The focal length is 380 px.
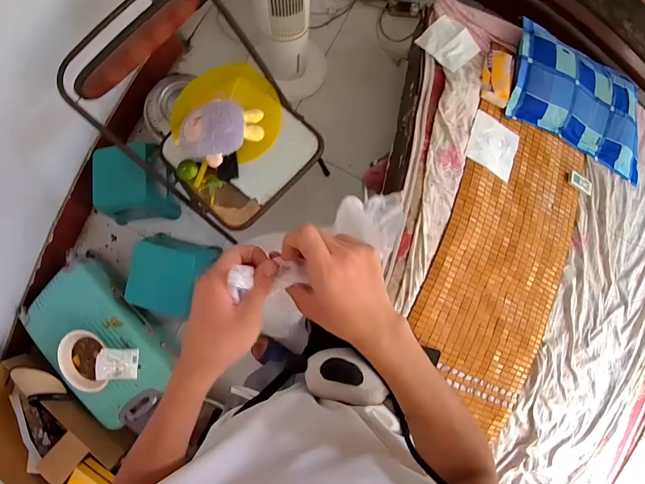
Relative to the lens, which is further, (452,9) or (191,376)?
(452,9)

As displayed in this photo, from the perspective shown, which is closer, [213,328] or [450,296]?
[213,328]

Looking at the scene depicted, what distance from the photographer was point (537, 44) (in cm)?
98.1

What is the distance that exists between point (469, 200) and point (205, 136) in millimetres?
747

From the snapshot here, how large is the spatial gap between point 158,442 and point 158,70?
1.549 m

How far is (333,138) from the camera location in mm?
1426

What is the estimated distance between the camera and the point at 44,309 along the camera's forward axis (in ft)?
3.529

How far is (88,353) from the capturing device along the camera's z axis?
1075mm

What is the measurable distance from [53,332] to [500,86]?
1709 millimetres

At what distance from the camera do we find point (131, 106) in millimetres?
1296

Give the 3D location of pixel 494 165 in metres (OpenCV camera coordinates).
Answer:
(0.540, -0.225, 1.052)

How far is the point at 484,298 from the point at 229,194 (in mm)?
789

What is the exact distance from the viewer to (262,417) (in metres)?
0.426

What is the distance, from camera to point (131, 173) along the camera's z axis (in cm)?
112.4

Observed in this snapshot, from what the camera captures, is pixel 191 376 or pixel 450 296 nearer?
pixel 191 376

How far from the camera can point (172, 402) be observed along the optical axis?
29.6 centimetres

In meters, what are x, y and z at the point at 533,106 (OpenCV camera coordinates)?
(0.713, -0.416, 1.022)

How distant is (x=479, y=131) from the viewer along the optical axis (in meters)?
1.054

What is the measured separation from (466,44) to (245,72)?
704mm

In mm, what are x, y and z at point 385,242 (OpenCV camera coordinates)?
(90, 1, 526)

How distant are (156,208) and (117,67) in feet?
2.167
